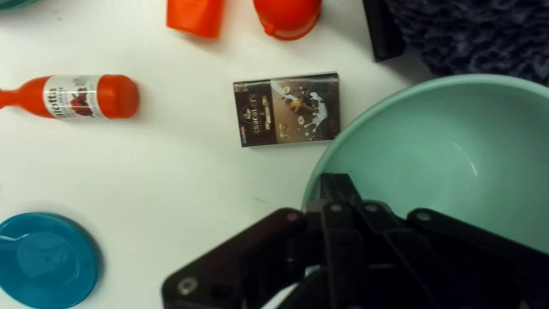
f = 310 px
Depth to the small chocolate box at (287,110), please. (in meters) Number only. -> 0.226
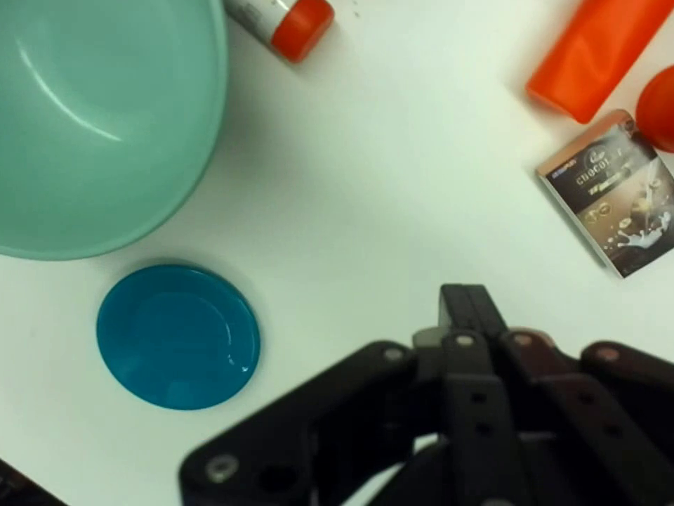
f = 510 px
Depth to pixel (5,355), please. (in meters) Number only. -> 0.350
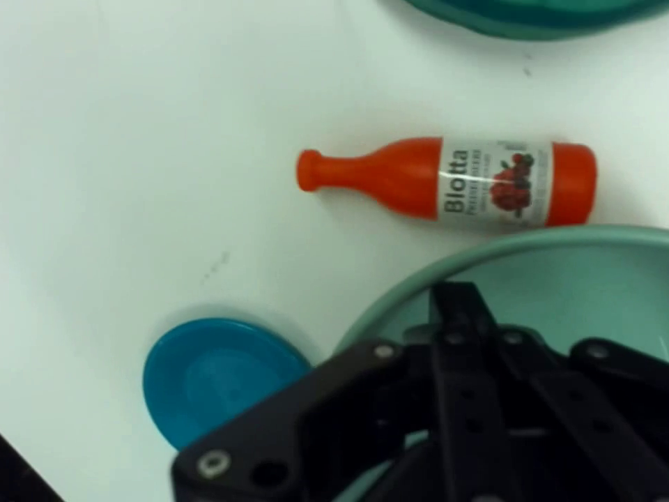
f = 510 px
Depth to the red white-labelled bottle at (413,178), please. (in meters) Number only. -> 0.189
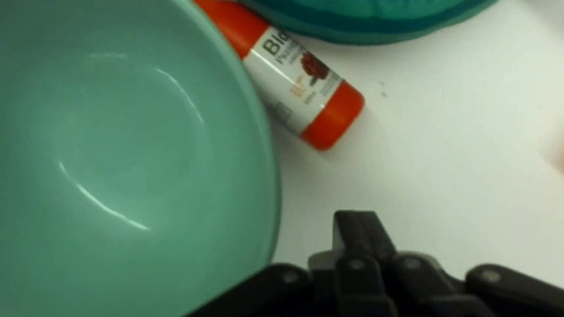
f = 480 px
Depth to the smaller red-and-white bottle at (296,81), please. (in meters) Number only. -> 0.210
